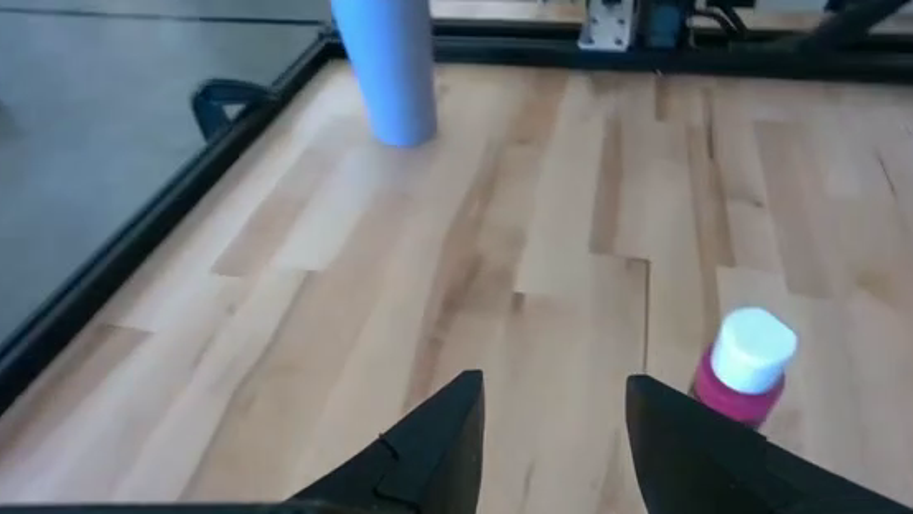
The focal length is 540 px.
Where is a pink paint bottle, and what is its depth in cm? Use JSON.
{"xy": [739, 379], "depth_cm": 20.2}
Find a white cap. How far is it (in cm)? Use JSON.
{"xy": [757, 343], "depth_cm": 19.6}
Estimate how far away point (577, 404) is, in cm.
29.5
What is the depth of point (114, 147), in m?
2.094
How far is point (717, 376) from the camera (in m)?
0.210
